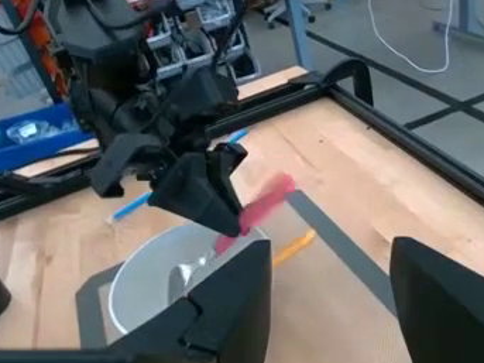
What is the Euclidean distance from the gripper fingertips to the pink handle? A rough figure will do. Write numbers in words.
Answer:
twenty-eight centimetres
